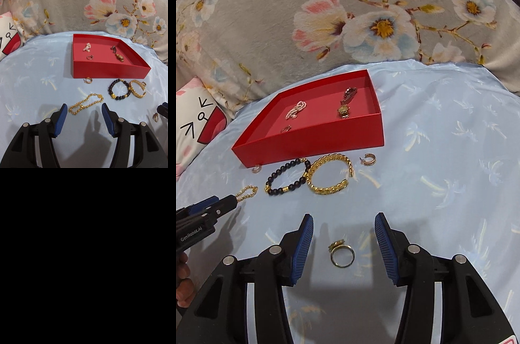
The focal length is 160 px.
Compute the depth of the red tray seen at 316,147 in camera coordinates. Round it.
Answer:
about 22 cm
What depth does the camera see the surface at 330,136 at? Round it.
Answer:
about 20 cm
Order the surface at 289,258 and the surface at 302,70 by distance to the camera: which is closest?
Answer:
the surface at 289,258
